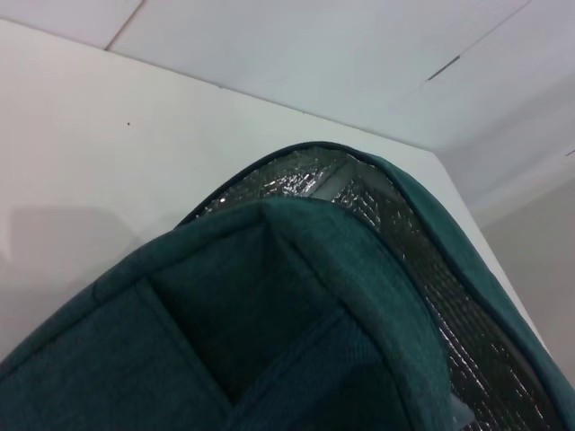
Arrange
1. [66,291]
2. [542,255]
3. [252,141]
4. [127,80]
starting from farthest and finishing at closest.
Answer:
[542,255], [252,141], [127,80], [66,291]

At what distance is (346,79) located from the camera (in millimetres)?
581

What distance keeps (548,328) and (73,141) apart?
4.996ft

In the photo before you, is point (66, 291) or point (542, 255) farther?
point (542, 255)

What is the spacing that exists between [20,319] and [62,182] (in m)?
0.092

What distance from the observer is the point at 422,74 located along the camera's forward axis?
0.632 metres

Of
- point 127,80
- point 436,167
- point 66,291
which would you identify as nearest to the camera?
point 66,291

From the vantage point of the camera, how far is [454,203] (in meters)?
0.839

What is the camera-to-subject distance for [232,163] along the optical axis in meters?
0.467

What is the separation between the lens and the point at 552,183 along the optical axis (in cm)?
142.2

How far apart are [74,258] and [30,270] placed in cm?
2.7

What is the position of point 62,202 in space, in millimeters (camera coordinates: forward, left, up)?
(321, 127, 9)

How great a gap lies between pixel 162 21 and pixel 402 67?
0.293 meters

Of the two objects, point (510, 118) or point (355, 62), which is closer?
point (355, 62)

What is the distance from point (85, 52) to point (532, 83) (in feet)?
2.041

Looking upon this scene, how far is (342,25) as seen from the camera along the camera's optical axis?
495 mm

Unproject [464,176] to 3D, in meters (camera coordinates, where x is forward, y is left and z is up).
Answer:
(1.067, -0.356, 0.081)

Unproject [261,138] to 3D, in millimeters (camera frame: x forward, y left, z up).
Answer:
(524, 19, 76)

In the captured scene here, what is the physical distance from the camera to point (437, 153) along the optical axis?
89.7 centimetres

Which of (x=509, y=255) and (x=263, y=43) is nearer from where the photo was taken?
(x=263, y=43)

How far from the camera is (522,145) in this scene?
102.5 centimetres

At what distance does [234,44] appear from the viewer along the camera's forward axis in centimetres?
46.4

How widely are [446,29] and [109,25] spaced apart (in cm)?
34.3
